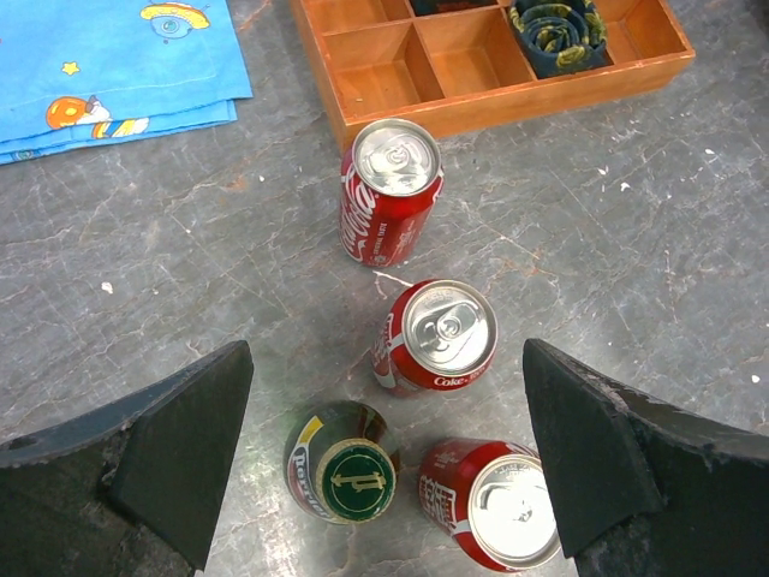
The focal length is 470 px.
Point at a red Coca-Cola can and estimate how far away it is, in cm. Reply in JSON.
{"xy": [391, 167], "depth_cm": 27.9}
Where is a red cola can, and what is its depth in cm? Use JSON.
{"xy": [436, 341], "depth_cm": 25.3}
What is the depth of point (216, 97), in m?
0.40
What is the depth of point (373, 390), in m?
0.35
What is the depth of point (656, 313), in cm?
40.5
